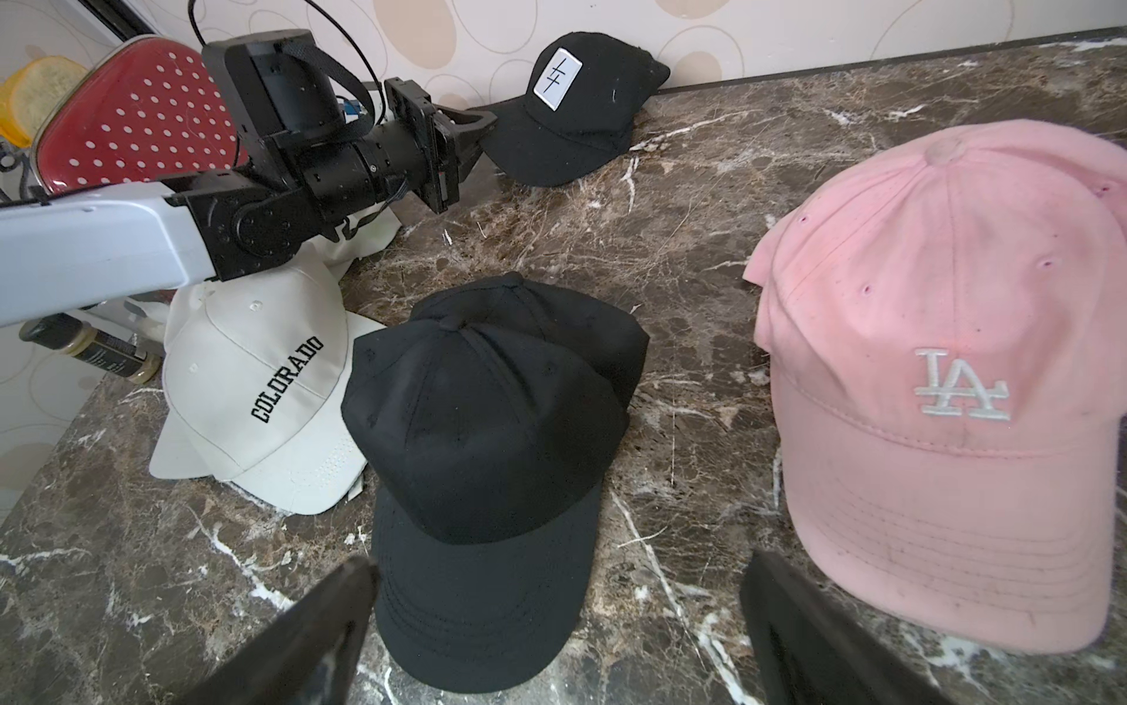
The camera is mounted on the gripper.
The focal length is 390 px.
1. check: width of the black patch cap at pixel 574,116 < 8 inches?
Yes
2. Tell me which of the black patch cap at pixel 574,116 and the pink cap at pixel 951,378 is more distant from the lens.
The black patch cap
